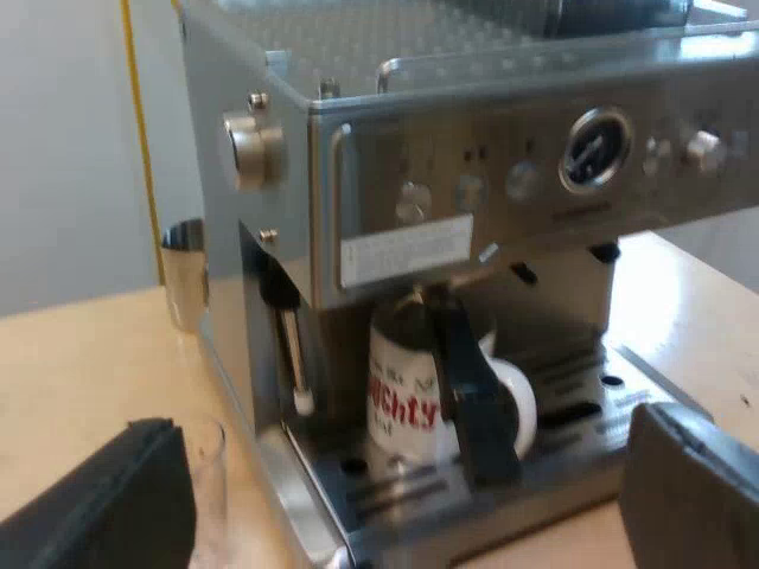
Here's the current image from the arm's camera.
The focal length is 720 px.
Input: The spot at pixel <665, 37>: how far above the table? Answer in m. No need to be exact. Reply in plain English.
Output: Its height is 0.32 m.
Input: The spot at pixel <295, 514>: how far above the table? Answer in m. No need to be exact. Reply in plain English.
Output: Its height is 0.05 m.
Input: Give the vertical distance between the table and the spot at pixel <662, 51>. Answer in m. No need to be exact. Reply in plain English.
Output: It's 0.32 m up.
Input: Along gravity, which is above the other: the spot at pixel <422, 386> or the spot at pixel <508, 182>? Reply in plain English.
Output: The spot at pixel <508, 182> is higher.
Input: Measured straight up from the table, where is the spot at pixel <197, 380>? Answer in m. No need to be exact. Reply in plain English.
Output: It's 0.00 m up.
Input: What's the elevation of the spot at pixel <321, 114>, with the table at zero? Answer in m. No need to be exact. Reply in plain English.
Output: Its height is 0.31 m.
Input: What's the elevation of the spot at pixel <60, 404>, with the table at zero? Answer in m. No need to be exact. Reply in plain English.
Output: Its height is 0.00 m.
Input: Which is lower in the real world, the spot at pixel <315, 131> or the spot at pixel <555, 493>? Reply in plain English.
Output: It's the spot at pixel <555, 493>.
